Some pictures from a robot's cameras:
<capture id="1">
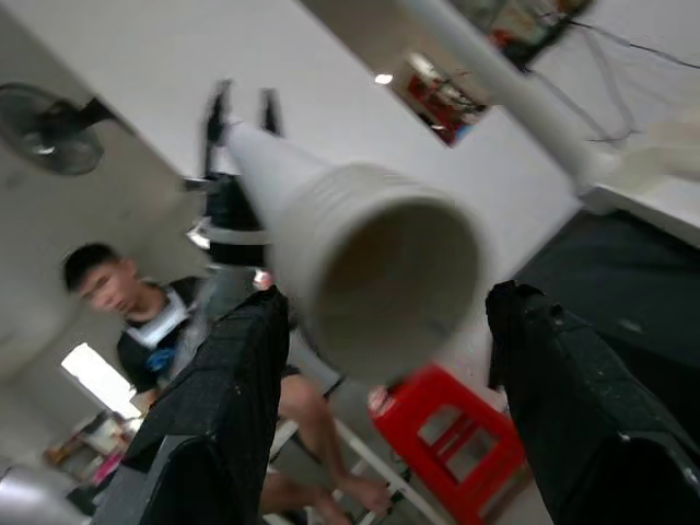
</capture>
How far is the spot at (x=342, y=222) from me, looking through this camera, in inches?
It's about 3.4 in away.
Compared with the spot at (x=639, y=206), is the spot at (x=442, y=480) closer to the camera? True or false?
false
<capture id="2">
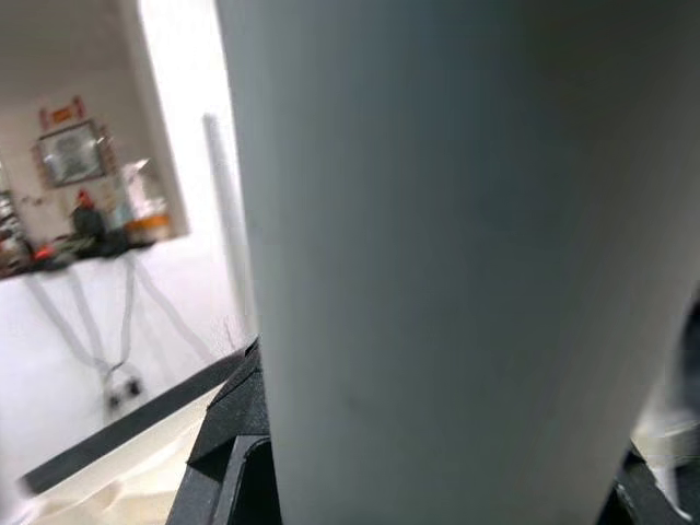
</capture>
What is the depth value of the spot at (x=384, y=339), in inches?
That's 2.0 in.
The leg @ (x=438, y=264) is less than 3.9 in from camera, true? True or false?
true
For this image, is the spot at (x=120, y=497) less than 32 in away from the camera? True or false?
true
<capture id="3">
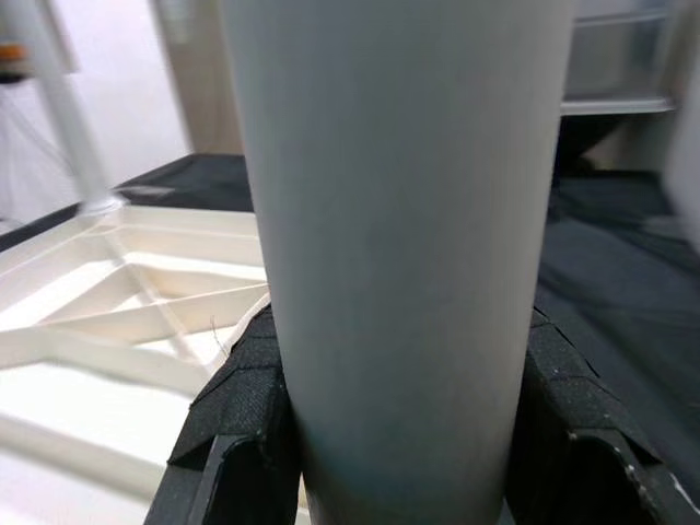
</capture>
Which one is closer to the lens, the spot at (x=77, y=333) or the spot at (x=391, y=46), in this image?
The spot at (x=391, y=46) is nearer.
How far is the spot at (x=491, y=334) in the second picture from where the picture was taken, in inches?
Depth: 1.9 in.
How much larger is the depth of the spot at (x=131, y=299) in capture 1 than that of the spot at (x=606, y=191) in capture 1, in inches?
Depth difference is 25.5 in.
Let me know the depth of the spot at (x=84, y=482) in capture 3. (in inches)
It's 8.5 in away.
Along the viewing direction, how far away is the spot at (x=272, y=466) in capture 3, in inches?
It's roughly 2.4 in from the lens.
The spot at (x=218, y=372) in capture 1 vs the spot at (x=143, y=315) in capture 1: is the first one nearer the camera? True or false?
true
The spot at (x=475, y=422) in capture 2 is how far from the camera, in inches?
Around 2.1 in.
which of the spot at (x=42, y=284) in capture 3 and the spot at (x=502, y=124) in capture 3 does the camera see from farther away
The spot at (x=42, y=284) in capture 3 is further away.
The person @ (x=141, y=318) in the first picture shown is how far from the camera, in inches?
Around 42.3 in.
